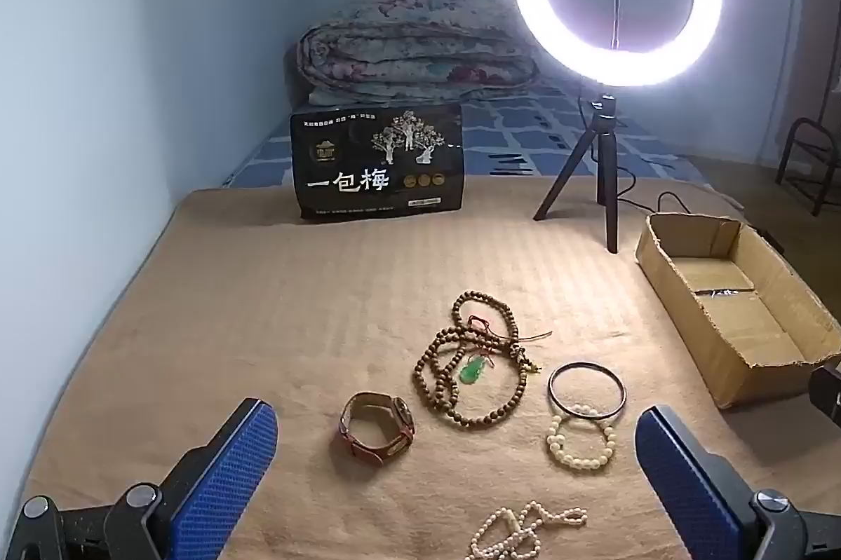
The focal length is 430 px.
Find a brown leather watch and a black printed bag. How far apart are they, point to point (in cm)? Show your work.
Brown leather watch: at (376, 434), depth ≈ 32.9 cm
Black printed bag: at (379, 161), depth ≈ 56.8 cm
Difference in the image plane ≈ 29.0 cm
Depth difference = 56.8 - 32.9 = 23.9 cm
Total distance = sqrt(difference in the image plane^2 + depth difference^2) = sqrt(29.0^2 + 23.9^2) = 37.6 cm
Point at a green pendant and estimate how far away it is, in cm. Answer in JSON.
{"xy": [472, 366], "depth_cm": 38.6}
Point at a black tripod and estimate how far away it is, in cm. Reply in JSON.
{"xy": [606, 176], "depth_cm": 53.4}
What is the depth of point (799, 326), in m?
0.38
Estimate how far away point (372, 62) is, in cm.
110.4
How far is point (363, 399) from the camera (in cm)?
34.3
